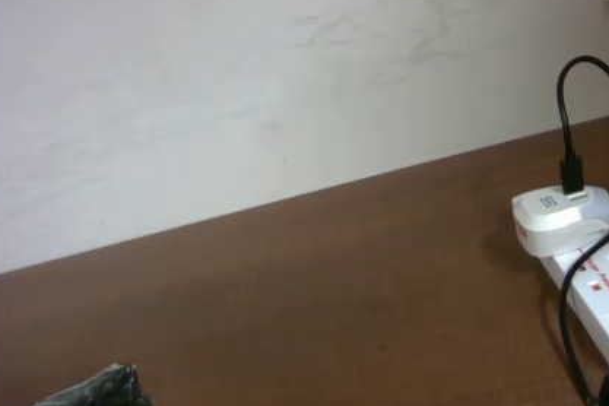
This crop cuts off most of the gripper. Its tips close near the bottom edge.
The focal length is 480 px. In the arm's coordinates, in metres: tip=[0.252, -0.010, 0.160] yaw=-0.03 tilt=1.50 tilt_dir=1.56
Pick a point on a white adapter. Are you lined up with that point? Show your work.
White adapter: at (562, 221)
Spot straight below the gripper: below the image
Gap right in the image ≈ 0.109 m
Gap up in the image ≈ 0.236 m
Image right, in the arm's axes = (cos(yaw), sin(yaw)) = (cos(-0.03), sin(-0.03)) = (1.000, -0.030)
Image up, in the arm's axes = (-sin(yaw), cos(yaw)) = (0.030, 1.000)
Move = gap right · image right + gap up · image up = 0.109 · (1.000, -0.030) + 0.236 · (0.030, 1.000) = (0.116, 0.233) m
New position = tip + move = (0.252, -0.010) + (0.116, 0.233) = (0.368, 0.223) m
Length of the move = √(0.116² + 0.233²) = 0.260 m
Lined up (within 0.02 m)? 0.260 ≥ 0.02, so no
